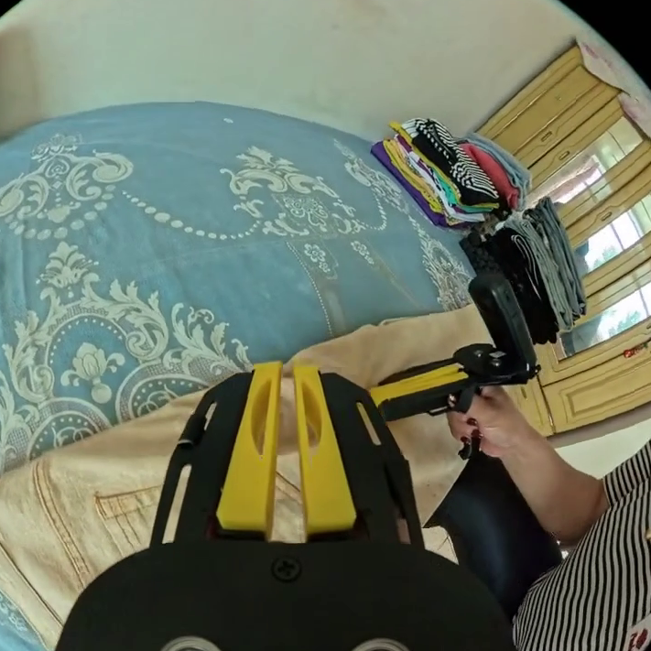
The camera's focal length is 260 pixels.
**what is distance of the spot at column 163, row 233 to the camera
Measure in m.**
0.341

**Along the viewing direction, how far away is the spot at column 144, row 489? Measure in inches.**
6.7

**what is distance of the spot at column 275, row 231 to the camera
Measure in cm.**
46.7

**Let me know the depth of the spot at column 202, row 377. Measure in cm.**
27.7

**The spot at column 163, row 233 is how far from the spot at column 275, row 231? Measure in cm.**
20.0

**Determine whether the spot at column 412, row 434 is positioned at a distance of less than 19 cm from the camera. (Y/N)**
N

